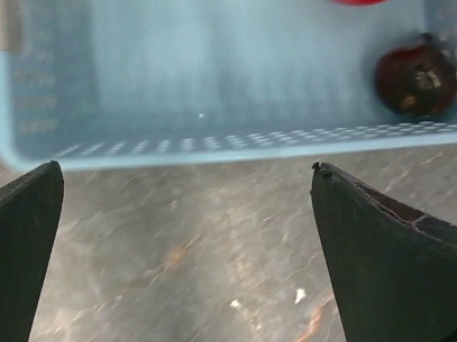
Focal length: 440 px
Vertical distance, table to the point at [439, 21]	2.1cm
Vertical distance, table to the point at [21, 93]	7.0cm
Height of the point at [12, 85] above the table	7.7cm
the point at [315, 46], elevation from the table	0.0cm
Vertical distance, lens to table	31.9cm
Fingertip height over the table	16.9cm
